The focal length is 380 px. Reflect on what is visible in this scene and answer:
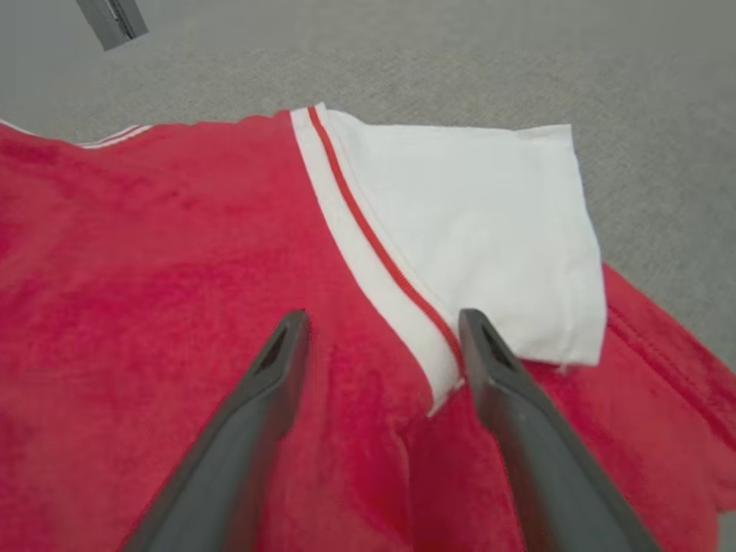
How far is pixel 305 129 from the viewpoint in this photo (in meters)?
0.163

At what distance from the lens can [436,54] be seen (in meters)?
0.234

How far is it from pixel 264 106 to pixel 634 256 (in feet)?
0.638

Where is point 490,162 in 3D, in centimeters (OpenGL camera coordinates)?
(5.0, 4.6, -15.0)

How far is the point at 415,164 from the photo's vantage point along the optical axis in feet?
0.501

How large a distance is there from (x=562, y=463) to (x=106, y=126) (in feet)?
0.804

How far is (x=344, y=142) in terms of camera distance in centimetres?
15.8

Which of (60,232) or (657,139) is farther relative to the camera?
(657,139)

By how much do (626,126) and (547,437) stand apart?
0.702ft

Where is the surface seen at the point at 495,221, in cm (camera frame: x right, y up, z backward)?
(4.6, 2.0, -13.3)

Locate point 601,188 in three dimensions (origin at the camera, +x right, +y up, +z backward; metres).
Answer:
(0.115, 0.043, -0.177)

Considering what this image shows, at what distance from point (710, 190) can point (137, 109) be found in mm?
304

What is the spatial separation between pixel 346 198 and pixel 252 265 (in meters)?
0.042

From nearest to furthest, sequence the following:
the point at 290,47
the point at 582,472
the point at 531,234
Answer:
the point at 582,472
the point at 531,234
the point at 290,47

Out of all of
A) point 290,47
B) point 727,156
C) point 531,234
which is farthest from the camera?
point 290,47

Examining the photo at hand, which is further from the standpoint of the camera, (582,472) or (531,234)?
(531,234)

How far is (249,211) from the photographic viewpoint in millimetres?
145

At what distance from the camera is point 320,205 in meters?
0.142

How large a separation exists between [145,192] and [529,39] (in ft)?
0.837

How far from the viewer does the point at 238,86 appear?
215 millimetres

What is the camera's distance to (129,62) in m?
0.244

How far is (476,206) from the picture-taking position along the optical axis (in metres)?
0.138

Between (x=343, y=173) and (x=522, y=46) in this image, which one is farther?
(x=522, y=46)
